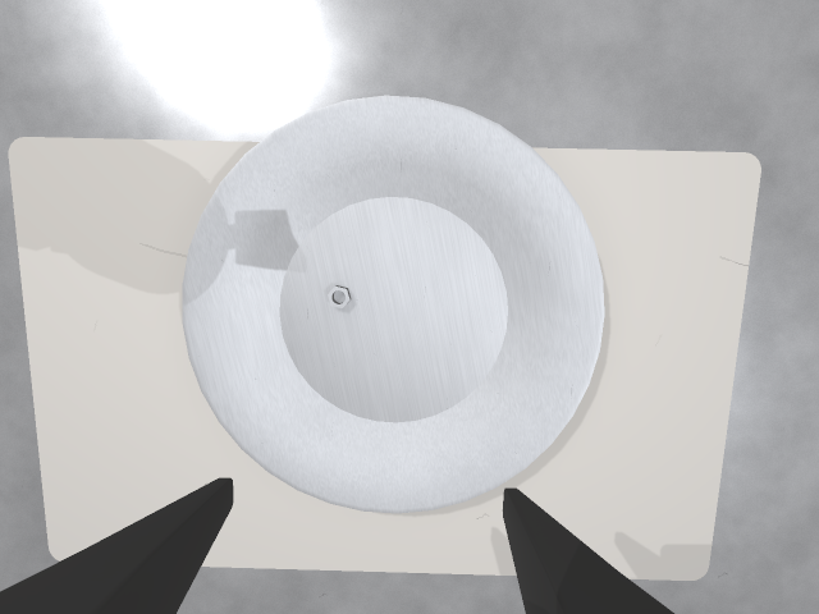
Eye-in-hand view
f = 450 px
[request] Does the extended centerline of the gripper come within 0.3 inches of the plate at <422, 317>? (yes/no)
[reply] no
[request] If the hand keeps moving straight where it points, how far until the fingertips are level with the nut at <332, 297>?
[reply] Around 17.7 centimeters forward.
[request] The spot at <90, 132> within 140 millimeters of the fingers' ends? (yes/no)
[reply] no
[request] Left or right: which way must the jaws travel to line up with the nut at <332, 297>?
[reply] It's left for the nut at <332, 297>.
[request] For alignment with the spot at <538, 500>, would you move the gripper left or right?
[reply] Right, as far as I can tell.
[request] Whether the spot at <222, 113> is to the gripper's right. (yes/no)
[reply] no
